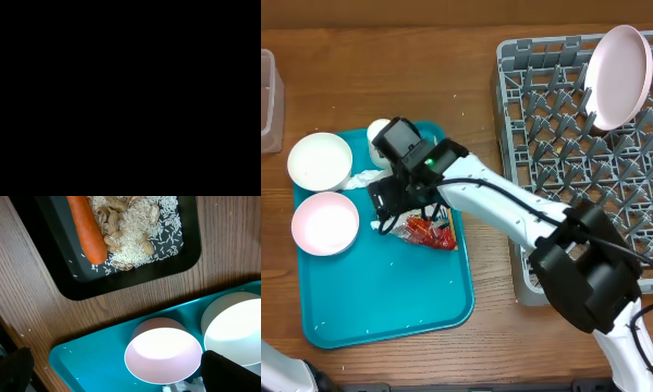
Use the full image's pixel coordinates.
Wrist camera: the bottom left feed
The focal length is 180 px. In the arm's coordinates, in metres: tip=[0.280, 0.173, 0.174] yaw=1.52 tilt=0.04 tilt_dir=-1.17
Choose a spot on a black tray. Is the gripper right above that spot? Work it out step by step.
Black tray: at (65, 286)
Going straight down, the gripper lands at: (121, 262)
Offset right in the picture ≈ -0.078 m
Offset up in the picture ≈ -0.030 m
Picture right, in the arm's axes = (cos(yaw), sin(yaw)) = (cos(1.52), sin(1.52)) = (0.051, 0.999)
Picture up, in the arm's axes = (-sin(yaw), cos(yaw)) = (-0.999, 0.051)
Move = offset right × picture right + offset up × picture up = -0.078 × (0.051, 0.999) + (-0.030) × (-0.999, 0.051) = (0.026, -0.079) m
Target = tip + move = (0.280, 0.173) + (0.026, -0.079) = (0.306, 0.094) m
Length of the move = √(0.026² + (-0.079)²) = 0.083 m
Lined up (within 0.02 m)? 0.083 ≥ 0.02, so no
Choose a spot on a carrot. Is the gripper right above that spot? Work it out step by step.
Carrot: at (87, 229)
Going straight down, the gripper lands at: (121, 262)
Offset right in the picture ≈ -0.042 m
Offset up in the picture ≈ 0.047 m
Picture right, in the arm's axes = (cos(yaw), sin(yaw)) = (cos(1.52), sin(1.52)) = (0.051, 0.999)
Picture up, in the arm's axes = (-sin(yaw), cos(yaw)) = (-0.999, 0.051)
Move = offset right × picture right + offset up × picture up = -0.042 × (0.051, 0.999) + 0.047 × (-0.999, 0.051) = (-0.049, -0.040) m
Target = tip + move = (0.280, 0.173) + (-0.049, -0.040) = (0.231, 0.133) m
Length of the move = √((-0.049)² + (-0.040)²) = 0.063 m
Lined up (within 0.02 m)? 0.063 ≥ 0.02, so no
